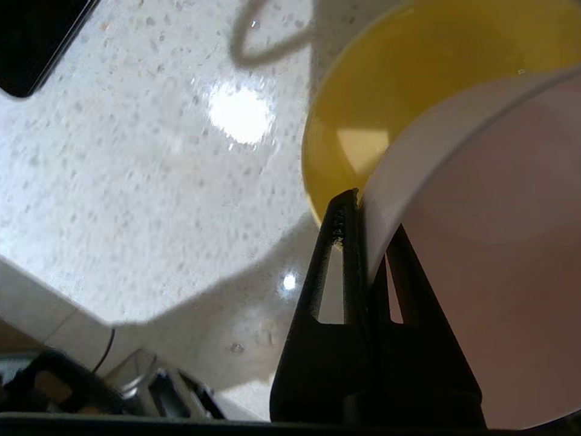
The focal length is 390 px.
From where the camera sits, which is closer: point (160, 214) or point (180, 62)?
point (180, 62)

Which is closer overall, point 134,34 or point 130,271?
point 134,34

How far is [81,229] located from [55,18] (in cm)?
11.1

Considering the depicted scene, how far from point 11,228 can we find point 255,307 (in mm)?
149

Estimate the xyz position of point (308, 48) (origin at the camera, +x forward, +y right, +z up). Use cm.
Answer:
(17.4, 0.8, 7.5)

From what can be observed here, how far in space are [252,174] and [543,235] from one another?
0.452 feet

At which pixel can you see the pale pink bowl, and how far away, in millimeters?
[534, 243], 160 millimeters

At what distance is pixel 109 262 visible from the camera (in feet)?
0.799

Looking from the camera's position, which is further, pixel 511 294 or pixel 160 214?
pixel 160 214

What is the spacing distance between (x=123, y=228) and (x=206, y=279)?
0.182 ft

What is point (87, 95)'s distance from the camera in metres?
0.194

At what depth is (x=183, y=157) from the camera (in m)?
0.204

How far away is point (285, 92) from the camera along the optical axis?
0.184 metres

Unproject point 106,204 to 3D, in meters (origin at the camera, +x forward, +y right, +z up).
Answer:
(0.223, -0.101, 0.007)

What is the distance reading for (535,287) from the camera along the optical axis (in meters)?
0.157

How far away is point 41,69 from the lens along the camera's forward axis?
0.600ft

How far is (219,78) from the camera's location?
0.183 metres

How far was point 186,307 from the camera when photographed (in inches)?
10.08

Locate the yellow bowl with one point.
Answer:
(413, 90)
